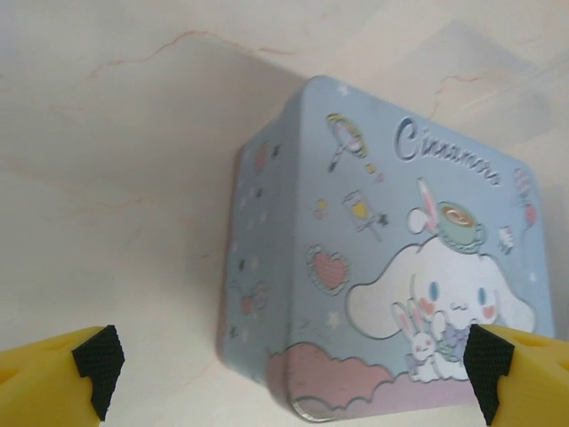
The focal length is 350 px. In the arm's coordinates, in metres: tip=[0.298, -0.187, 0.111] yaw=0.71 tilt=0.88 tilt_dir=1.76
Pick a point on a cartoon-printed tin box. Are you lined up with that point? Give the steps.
Cartoon-printed tin box: pixel (386, 233)
Spot straight below the gripper: (193, 326)
Offset right in the picture ≈ 0.055 m
Offset up in the picture ≈ 0.038 m
Picture right, in the arm's axes = (cos(yaw), sin(yaw)) = (cos(0.71), sin(0.71)) = (0.758, 0.652)
Picture up, in the arm's axes = (-sin(yaw), cos(yaw)) = (-0.652, 0.758)
Move = offset right × picture right + offset up × picture up = 0.055 × (0.758, 0.652) + 0.038 × (-0.652, 0.758) = (0.017, 0.065) m
Goal = tip + move = (0.298, -0.187) + (0.017, 0.065) = (0.315, -0.122) m
Distance to move = √(0.017² + 0.065²) = 0.067 m
Lined up (within 0.02 m)? 0.067 ≥ 0.02, so no
